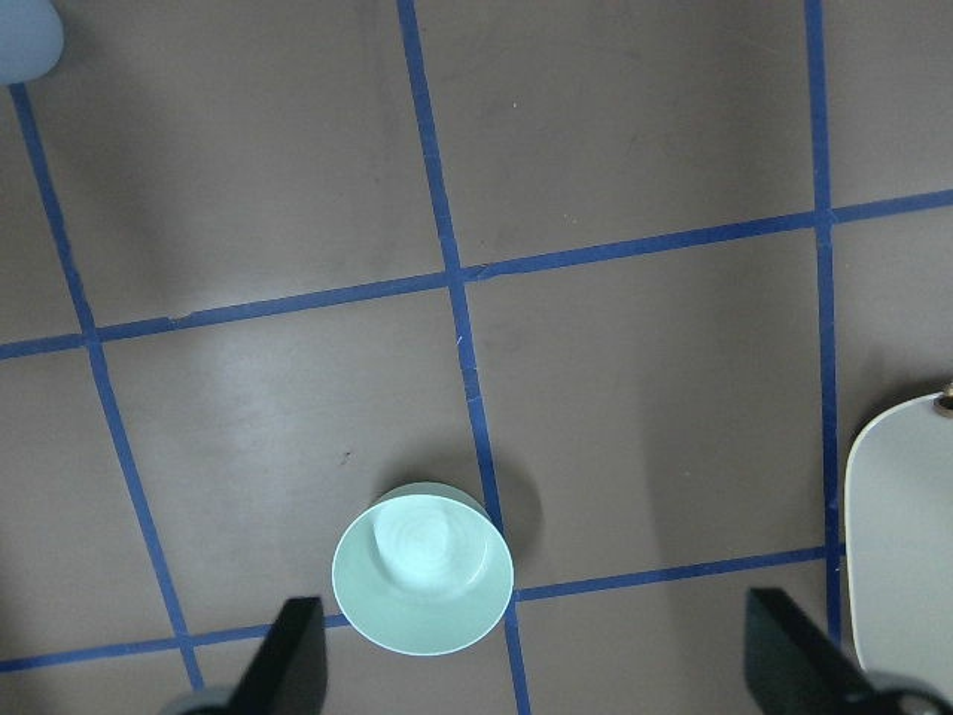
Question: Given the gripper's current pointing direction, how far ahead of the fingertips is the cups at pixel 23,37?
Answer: 22.5 cm

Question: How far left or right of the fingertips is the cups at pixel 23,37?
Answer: 25.4 cm left

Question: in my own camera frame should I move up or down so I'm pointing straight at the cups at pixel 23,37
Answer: up

